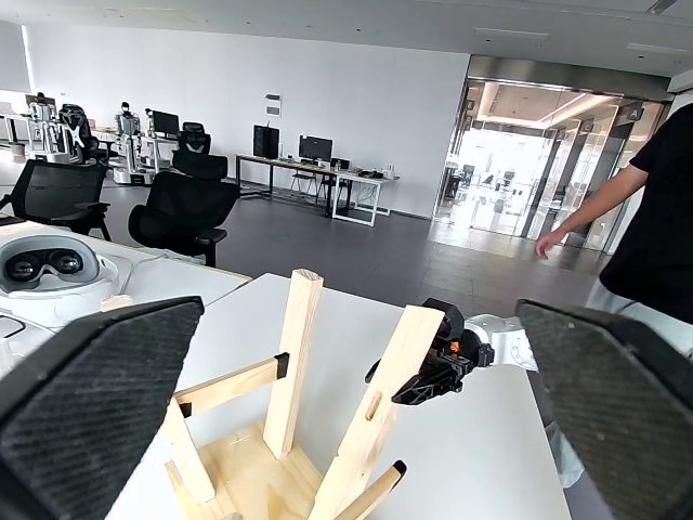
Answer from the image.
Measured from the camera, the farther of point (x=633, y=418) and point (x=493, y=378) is point (x=493, y=378).
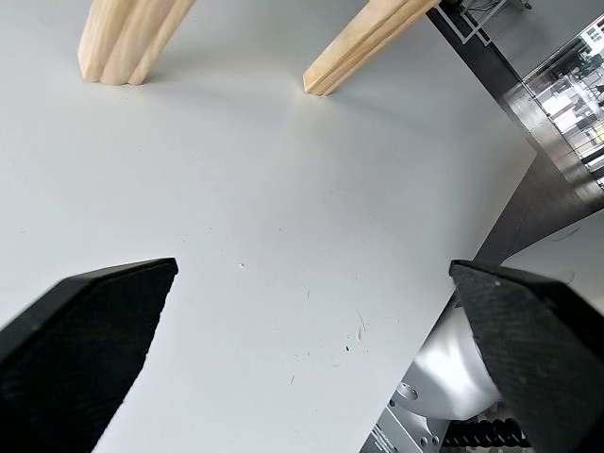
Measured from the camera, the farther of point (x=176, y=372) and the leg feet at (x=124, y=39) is the leg feet at (x=124, y=39).
